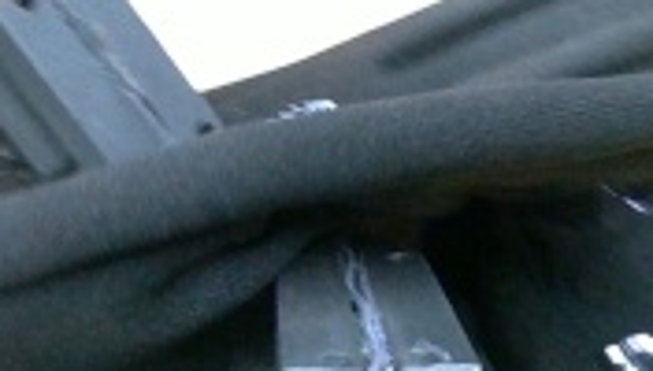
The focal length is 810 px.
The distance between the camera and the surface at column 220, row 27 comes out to 18.5 centimeters.
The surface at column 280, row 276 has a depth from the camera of 9.6 centimeters.
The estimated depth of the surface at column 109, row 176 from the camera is 8.1 centimeters.
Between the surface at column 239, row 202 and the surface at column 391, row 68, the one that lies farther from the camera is the surface at column 391, row 68.
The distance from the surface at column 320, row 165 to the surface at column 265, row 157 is 0.6 centimeters.
